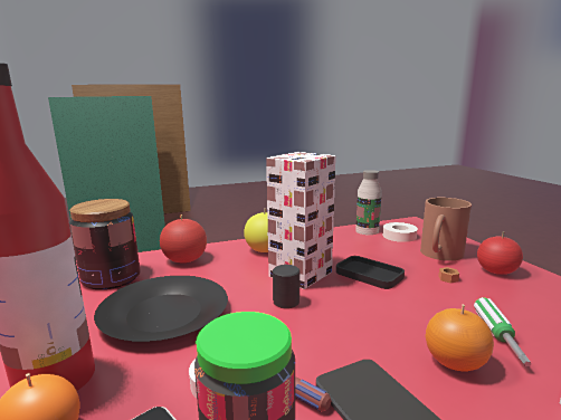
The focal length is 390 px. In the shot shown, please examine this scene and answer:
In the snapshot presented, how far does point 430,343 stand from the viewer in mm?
397

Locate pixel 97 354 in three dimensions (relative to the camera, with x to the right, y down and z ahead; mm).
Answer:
(-205, 163, 426)

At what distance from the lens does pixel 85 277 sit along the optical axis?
0.568 meters

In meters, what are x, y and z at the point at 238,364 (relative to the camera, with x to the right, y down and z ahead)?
(-0.026, 0.095, 0.233)

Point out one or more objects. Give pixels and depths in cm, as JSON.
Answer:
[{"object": "bottle", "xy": [369, 203], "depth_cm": 78.1}, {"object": "plate", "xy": [160, 307], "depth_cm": 51.6}, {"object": "screwdriver", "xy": [312, 395], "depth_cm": 34.5}]

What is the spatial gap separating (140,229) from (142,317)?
2.295 meters

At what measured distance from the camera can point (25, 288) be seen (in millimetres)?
324

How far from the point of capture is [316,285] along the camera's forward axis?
23.04 inches

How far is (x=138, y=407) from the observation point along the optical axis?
1.154 feet

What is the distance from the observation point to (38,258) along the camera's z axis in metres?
0.326

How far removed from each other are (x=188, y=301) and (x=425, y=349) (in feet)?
1.010

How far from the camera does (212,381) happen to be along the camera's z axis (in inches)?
9.53

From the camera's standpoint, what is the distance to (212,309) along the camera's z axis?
49.4 centimetres
